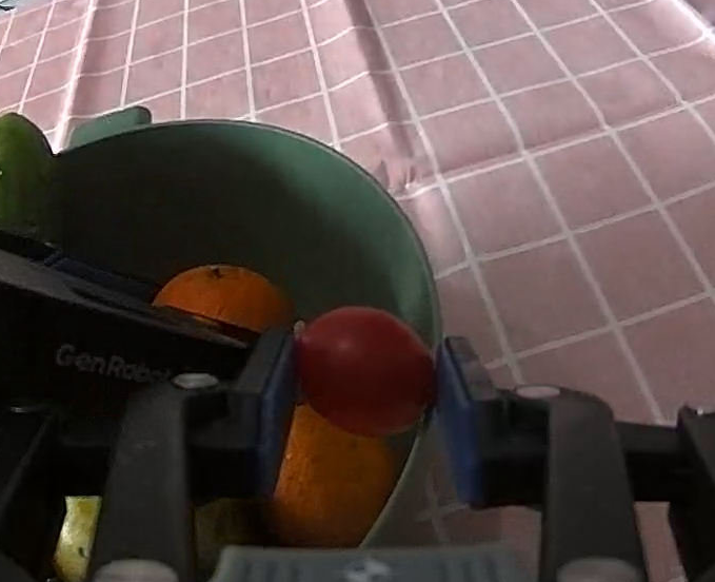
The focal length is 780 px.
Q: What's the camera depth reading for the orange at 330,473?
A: It's about 21.0 centimetres away.
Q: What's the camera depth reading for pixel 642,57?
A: It's about 35.5 centimetres away.
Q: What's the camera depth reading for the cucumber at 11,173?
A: It's about 23.4 centimetres away.
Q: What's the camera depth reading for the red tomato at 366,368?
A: It's about 14.2 centimetres away.
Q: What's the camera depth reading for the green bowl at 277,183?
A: It's about 25.8 centimetres away.
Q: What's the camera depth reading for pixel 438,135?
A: It's about 34.9 centimetres away.
